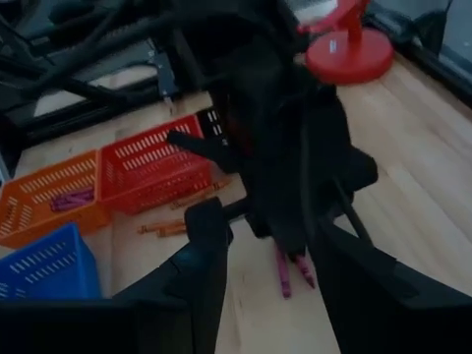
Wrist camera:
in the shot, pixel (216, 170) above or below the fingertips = above
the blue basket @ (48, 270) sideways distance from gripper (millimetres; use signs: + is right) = -254
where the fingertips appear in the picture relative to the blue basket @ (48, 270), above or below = above
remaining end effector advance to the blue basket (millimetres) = 237
